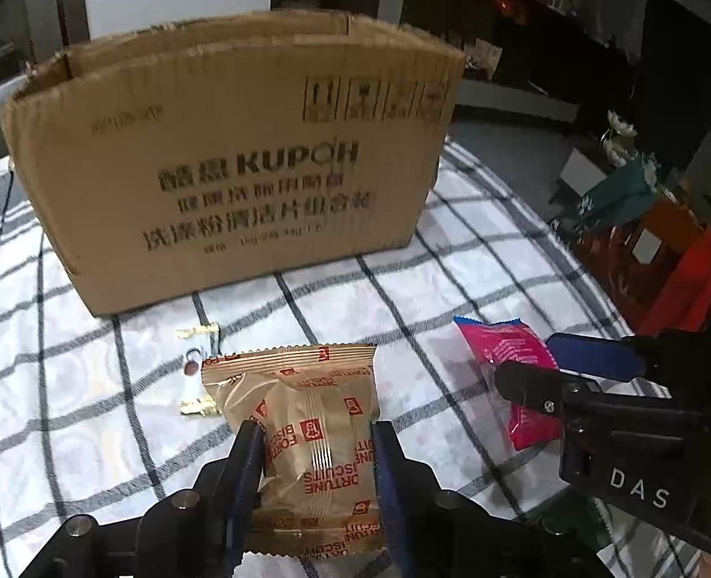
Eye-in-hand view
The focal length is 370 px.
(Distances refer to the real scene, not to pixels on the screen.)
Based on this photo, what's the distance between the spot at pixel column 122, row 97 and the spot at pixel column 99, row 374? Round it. 16 centimeters
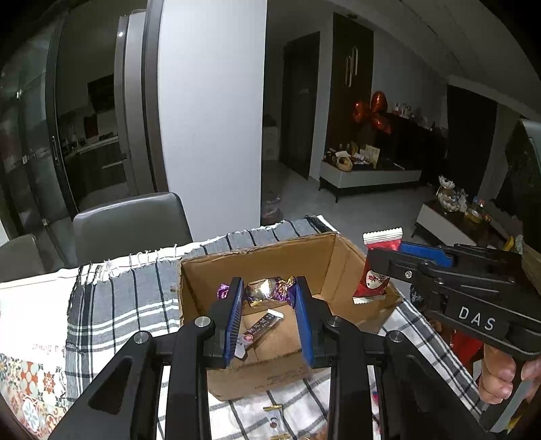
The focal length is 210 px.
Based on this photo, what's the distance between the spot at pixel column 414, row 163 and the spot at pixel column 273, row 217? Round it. 281 centimeters
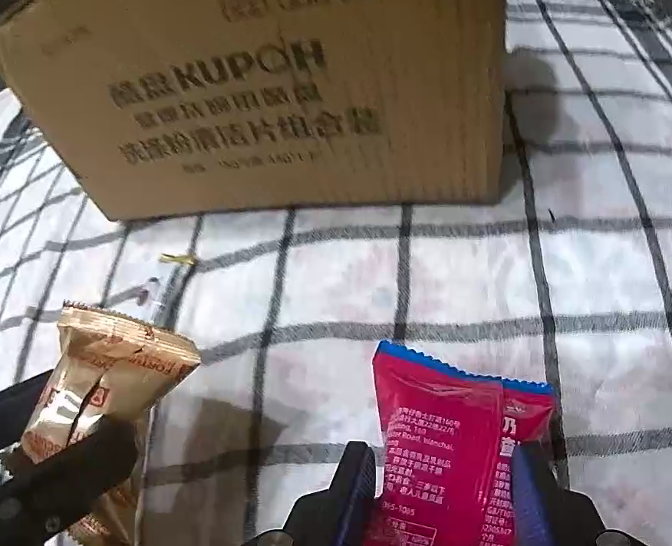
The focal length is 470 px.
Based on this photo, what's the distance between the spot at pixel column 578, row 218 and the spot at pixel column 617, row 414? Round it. 10 centimeters
